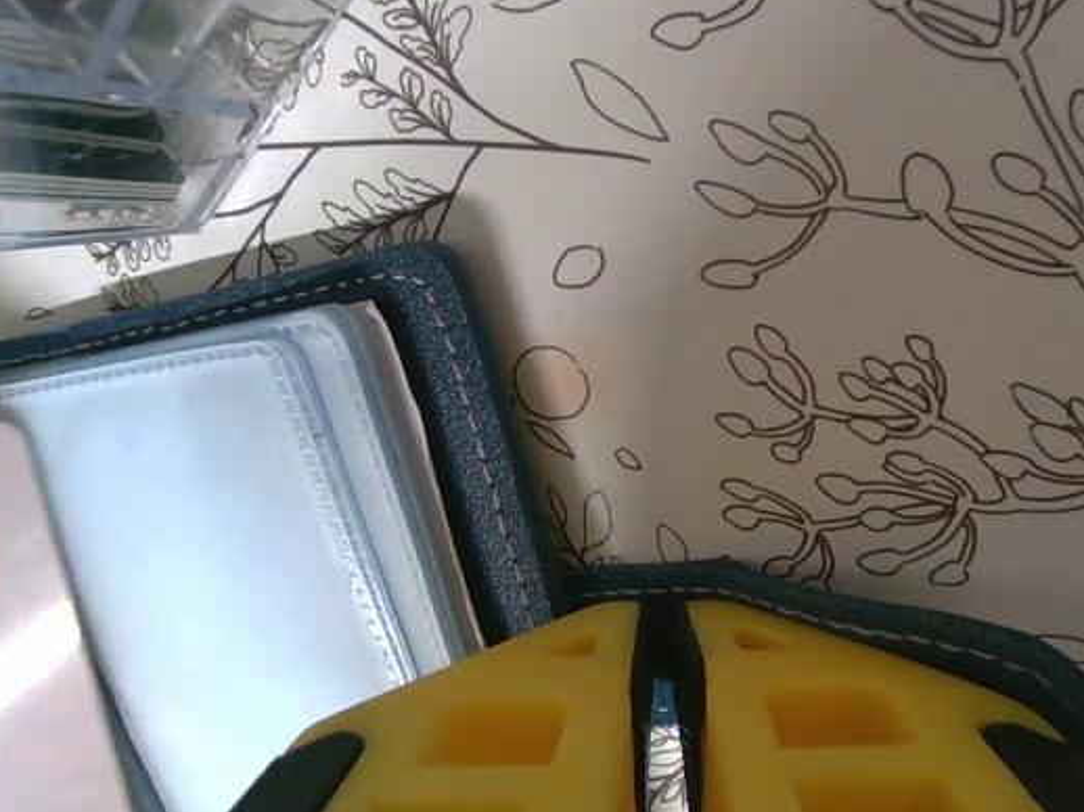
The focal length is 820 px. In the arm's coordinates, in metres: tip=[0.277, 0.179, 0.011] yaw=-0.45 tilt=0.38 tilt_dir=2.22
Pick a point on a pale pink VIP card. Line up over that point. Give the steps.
Pale pink VIP card: pixel (49, 756)
Where the gripper would land: (667, 637)
Gap right in the picture ≈ -0.093 m
Gap up in the picture ≈ -0.033 m
Picture right, in the arm's axes = (cos(yaw), sin(yaw)) = (cos(-0.45), sin(-0.45)) = (0.900, -0.435)
Picture up, in the arm's axes = (-sin(yaw), cos(yaw)) = (0.435, 0.900)
Move = gap right × picture right + gap up × picture up = -0.093 × (0.900, -0.435) + (-0.033) × (0.435, 0.900) = (-0.098, 0.011) m
Target = tip + move = (0.277, 0.179) + (-0.098, 0.011) = (0.179, 0.190) m
Distance to move = √((-0.098)² + 0.011²) = 0.099 m
Lined up to begin with (within 0.02 m)? 0.099 ≥ 0.02, so no
